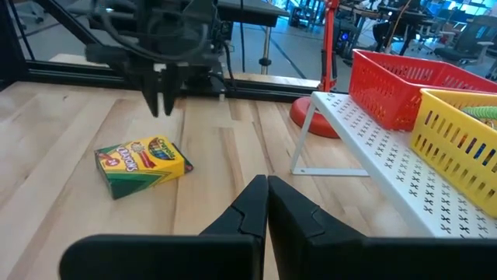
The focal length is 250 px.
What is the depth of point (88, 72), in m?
0.559
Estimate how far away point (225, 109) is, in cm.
54.9
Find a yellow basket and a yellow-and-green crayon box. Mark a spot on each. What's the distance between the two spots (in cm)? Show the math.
Yellow basket: pixel (453, 139), depth: about 20.1 cm
Yellow-and-green crayon box: pixel (138, 163), depth: about 32.9 cm
Offset in the image plane: about 31.0 cm
Depth offset = 32.9 - 20.1 = 12.8 cm
Total distance = sqrt(offset in the image plane^2 + depth offset^2) = sqrt(31.0^2 + 12.8^2) = 33.5 cm
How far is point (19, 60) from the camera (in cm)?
49.0
